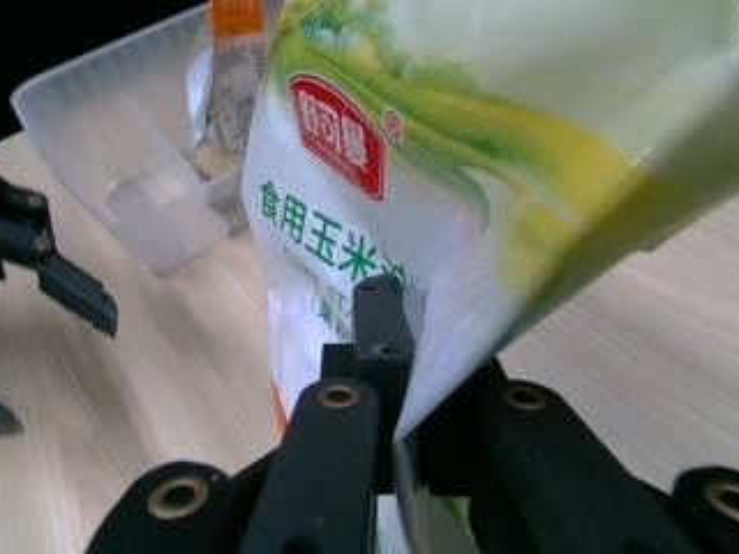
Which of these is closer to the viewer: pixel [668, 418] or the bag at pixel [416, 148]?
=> the bag at pixel [416, 148]
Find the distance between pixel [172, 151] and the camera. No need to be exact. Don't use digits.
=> thirty-eight centimetres
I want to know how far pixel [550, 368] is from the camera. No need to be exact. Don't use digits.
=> twenty-four centimetres
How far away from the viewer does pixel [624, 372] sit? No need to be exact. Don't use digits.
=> twenty-three centimetres
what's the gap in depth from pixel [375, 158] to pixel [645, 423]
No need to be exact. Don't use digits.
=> twelve centimetres
